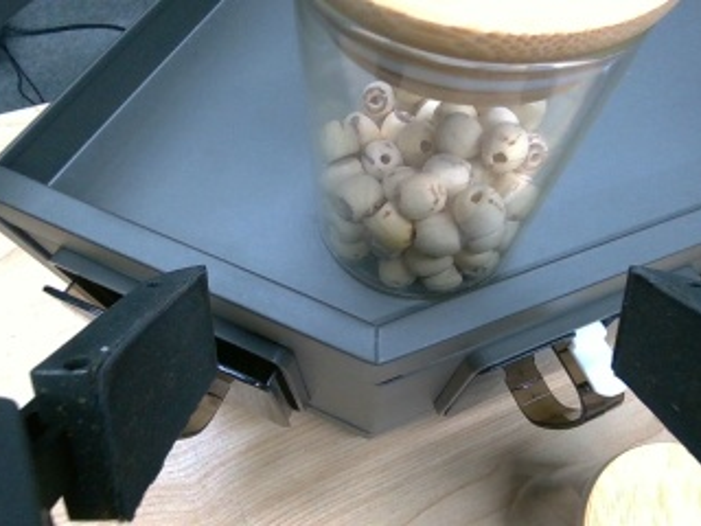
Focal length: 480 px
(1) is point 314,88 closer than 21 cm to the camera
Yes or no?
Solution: Yes
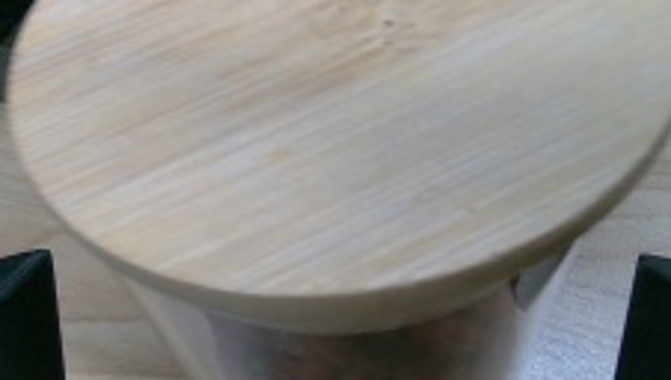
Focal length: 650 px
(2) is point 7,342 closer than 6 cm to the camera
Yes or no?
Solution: No
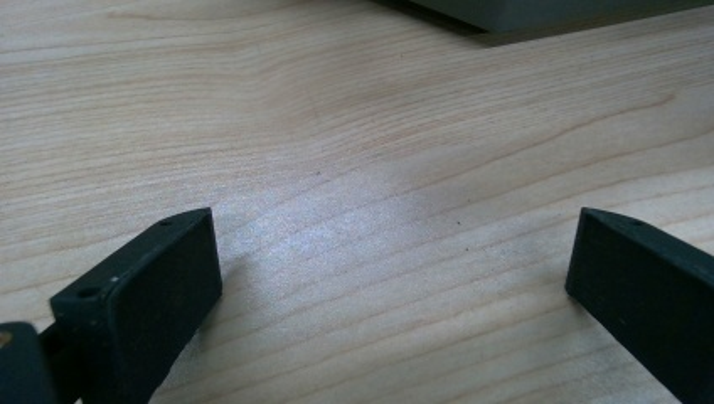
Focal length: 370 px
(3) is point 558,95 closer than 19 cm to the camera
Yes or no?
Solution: Yes
